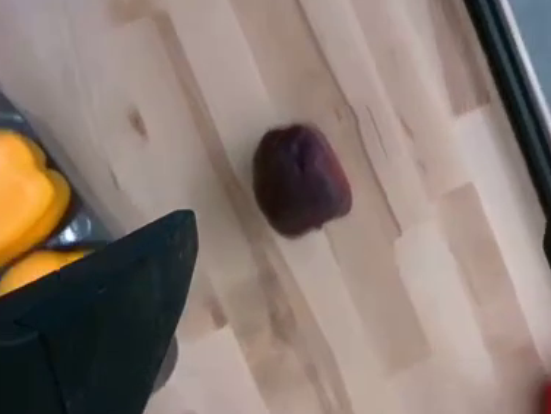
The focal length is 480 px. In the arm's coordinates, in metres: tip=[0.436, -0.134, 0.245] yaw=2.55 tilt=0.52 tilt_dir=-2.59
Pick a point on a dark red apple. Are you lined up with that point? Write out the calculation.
Dark red apple: pixel (300, 179)
Going straight down, the gripper lands at: (281, 221)
Error right in the image ≈ 0.010 m
Error up in the image ≈ 0.026 m
Image right, in the arm's axes = (cos(yaw), sin(yaw)) = (cos(2.55), sin(2.55)) = (-0.830, 0.558)
Image up, in the arm's axes = (-sin(yaw), cos(yaw)) = (-0.558, -0.830)
Move = error right × image right + error up × image up = 0.010 × (-0.830, 0.558) + 0.026 × (-0.558, -0.830) = (-0.023, -0.016) m
Target = tip + move = (0.436, -0.134) + (-0.023, -0.016) = (0.413, -0.150) m
Length of the move = √((-0.023)² + (-0.016)²) = 0.028 m
Lined up (within 0.02 m)? 0.028 ≥ 0.02, so no
